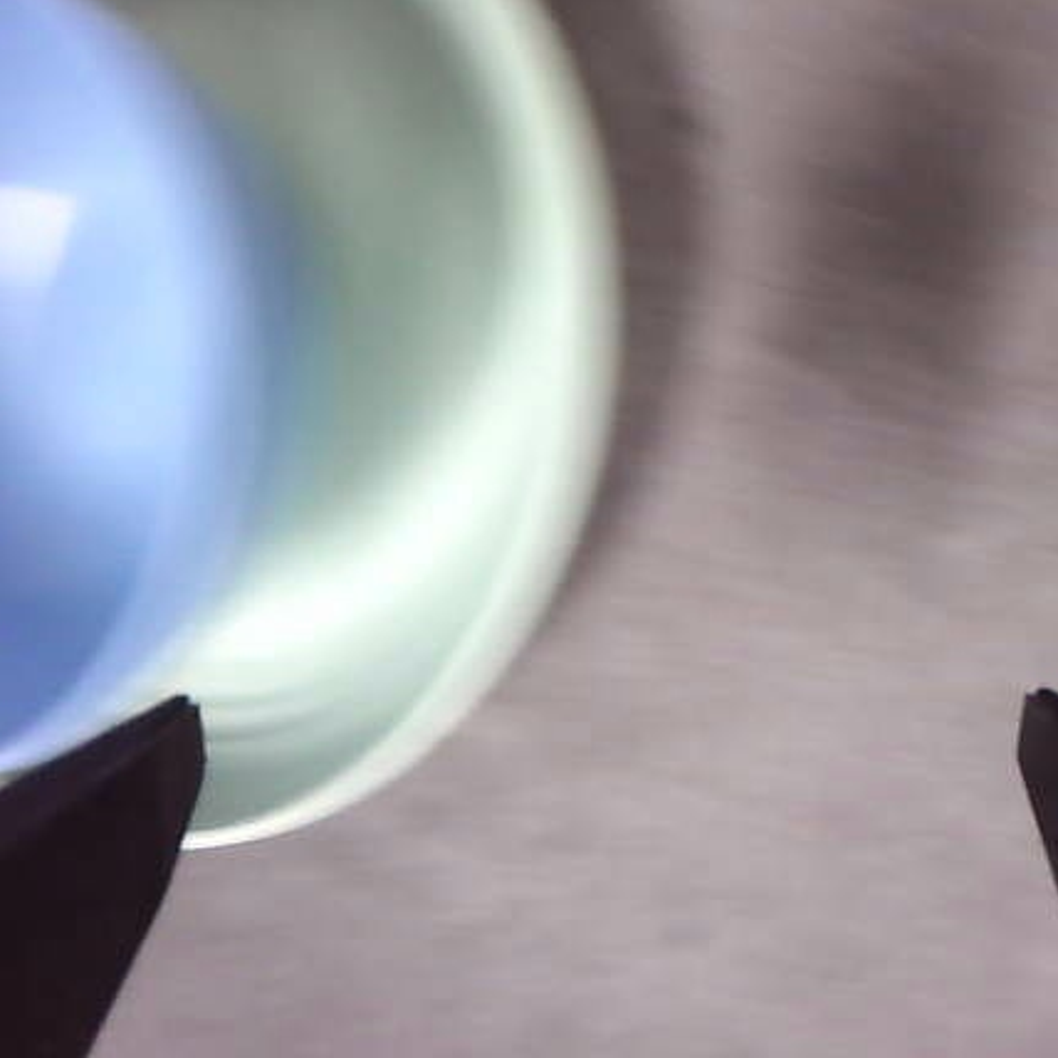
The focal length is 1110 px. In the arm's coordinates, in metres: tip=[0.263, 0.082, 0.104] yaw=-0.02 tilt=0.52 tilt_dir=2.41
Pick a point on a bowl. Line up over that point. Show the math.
Bowl: at (1, 344)
Spot straight below the gripper: (795, 615)
Offset right in the image ≈ -0.168 m
Offset up in the image ≈ 0.048 m
Image right, in the arm's axes = (cos(yaw), sin(yaw)) = (cos(-0.02), sin(-0.02)) = (1.000, -0.020)
Image up, in the arm's axes = (-sin(yaw), cos(yaw)) = (0.020, 1.000)
Move = offset right × image right + offset up × image up = -0.168 × (1.000, -0.020) + 0.048 × (0.020, 1.000) = (-0.167, 0.051) m
New position = tip + move = (0.263, 0.082) + (-0.167, 0.051) = (0.096, 0.133) m
Distance to move = √((-0.167)² + 0.051²) = 0.175 m
Lined up before the move (within 0.02 m)? 0.175 ≥ 0.02, so no
